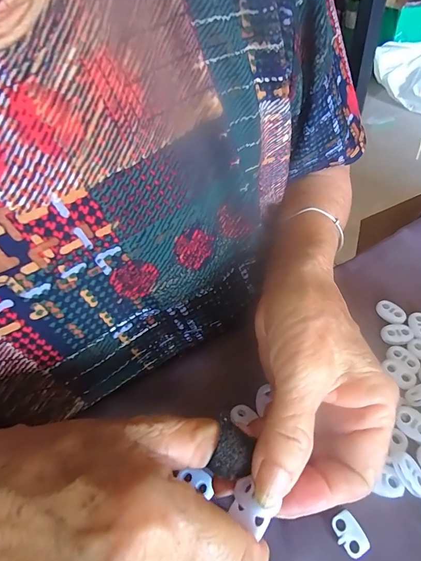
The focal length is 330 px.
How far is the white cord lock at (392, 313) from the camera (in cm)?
24.9
